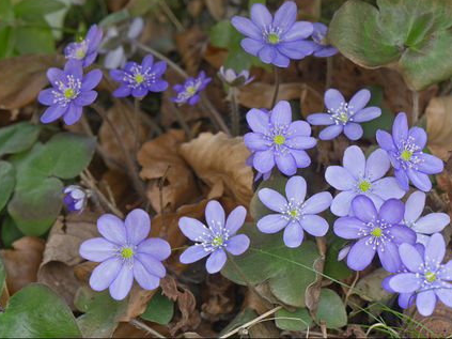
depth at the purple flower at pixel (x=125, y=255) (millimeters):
258
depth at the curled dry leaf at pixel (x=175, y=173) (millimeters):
309
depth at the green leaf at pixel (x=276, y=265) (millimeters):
268
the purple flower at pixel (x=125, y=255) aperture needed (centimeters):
2.8
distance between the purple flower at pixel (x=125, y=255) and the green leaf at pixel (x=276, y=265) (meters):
0.049
